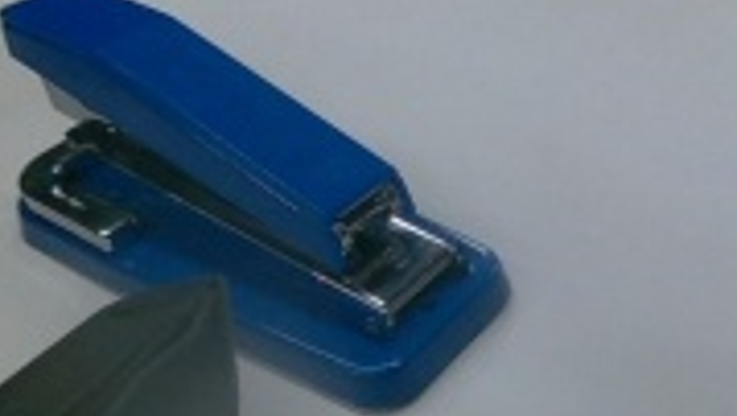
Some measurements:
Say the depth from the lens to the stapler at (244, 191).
Roughly 20.3 cm from the viewpoint.
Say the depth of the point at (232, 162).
Roughly 20.2 cm from the viewpoint.
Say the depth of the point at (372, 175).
Roughly 19.7 cm from the viewpoint.
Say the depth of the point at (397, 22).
Roughly 33.7 cm from the viewpoint.
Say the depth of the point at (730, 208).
Roughly 22.4 cm from the viewpoint.
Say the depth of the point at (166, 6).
Roughly 37.3 cm from the viewpoint.
